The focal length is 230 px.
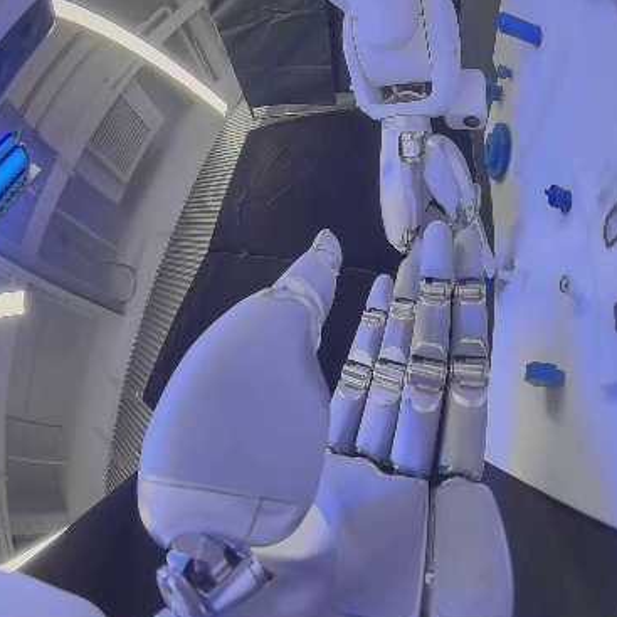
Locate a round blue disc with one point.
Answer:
(498, 152)

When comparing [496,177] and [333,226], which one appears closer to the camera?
[496,177]

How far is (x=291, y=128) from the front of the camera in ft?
4.038

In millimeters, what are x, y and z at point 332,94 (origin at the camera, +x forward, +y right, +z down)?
(1117, 135, -993)

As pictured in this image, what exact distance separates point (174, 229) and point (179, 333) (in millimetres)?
766

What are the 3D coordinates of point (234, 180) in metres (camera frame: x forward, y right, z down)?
(1.320, -0.462, -0.647)

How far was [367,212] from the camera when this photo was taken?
2.872 ft

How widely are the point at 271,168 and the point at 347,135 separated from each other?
43.8cm

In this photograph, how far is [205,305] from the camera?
110.2cm

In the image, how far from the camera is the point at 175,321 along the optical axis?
113.5 centimetres

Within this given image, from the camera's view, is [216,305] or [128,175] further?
[128,175]

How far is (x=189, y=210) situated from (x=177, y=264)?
0.364 metres

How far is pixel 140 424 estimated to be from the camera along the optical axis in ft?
3.474

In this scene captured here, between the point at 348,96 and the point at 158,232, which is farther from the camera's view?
the point at 158,232

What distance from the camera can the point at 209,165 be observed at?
1.558 meters

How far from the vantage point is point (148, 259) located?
147.5cm

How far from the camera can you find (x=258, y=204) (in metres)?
1.166

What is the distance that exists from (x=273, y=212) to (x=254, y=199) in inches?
6.97
